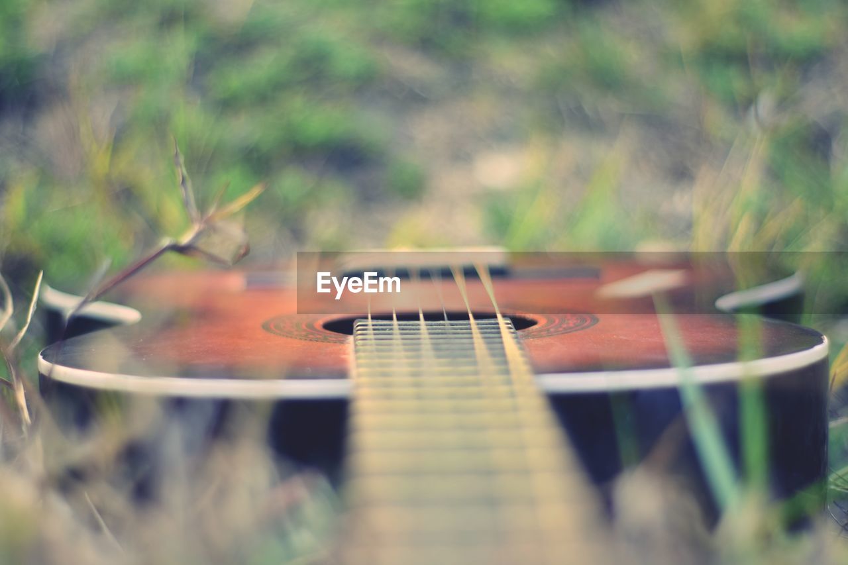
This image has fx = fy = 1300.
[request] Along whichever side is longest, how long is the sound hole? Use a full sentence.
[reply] In real life, the sound hole is about 98mm long.
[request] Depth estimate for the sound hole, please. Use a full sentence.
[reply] The sound hole sits 621mm from the camera.
